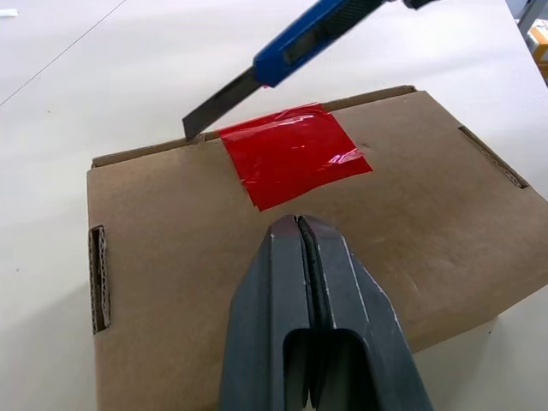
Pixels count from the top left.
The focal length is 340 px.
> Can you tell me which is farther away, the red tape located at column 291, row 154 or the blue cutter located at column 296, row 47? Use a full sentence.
Ranking the red tape located at column 291, row 154 and the blue cutter located at column 296, row 47 by depth, the farther comes out as the red tape.
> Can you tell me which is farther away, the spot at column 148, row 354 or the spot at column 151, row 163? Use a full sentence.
Ranking the spot at column 148, row 354 and the spot at column 151, row 163 by depth, the farther comes out as the spot at column 151, row 163.
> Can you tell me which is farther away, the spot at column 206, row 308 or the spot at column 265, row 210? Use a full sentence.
Ranking the spot at column 206, row 308 and the spot at column 265, row 210 by depth, the farther comes out as the spot at column 265, row 210.
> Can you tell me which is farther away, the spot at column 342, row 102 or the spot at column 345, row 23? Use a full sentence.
Ranking the spot at column 342, row 102 and the spot at column 345, row 23 by depth, the farther comes out as the spot at column 342, row 102.
